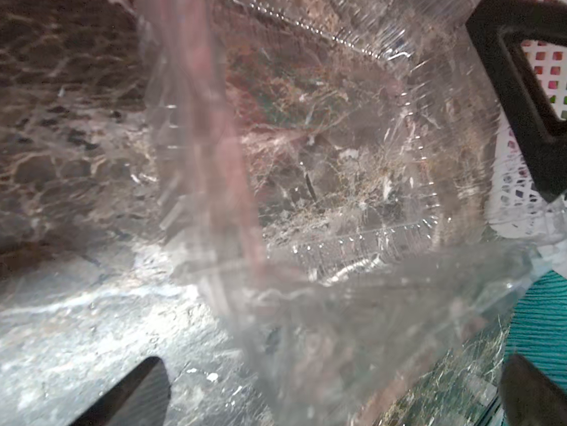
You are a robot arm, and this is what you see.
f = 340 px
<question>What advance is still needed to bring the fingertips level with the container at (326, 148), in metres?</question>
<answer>0.106</answer>
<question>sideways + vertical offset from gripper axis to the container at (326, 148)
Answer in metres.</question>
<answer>0.002 to the left and 0.020 up</answer>
